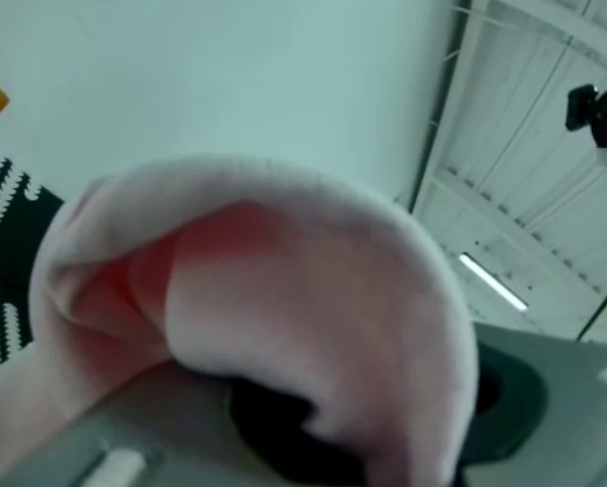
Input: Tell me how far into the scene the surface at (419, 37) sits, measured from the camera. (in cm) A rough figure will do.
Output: 97 centimetres
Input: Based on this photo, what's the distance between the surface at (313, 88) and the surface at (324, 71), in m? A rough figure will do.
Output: 0.10 metres
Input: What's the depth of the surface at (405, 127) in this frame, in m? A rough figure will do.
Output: 1.69 metres
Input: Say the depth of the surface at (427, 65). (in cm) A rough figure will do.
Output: 120 centimetres
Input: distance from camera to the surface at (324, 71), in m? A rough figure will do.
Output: 0.90 metres
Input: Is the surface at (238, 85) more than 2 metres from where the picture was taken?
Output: no
